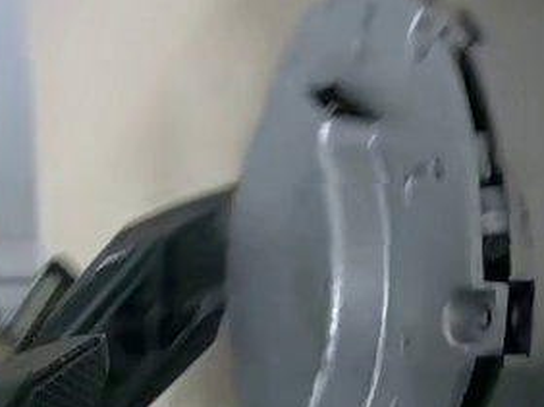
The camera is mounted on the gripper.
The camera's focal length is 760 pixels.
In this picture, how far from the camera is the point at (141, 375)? 15.2 cm
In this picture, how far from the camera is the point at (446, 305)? 7.8 cm
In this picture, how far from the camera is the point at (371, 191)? 8.9 cm
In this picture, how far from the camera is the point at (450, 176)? 7.8 cm
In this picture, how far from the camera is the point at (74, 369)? 8.6 cm
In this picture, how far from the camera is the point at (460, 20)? 8.7 cm
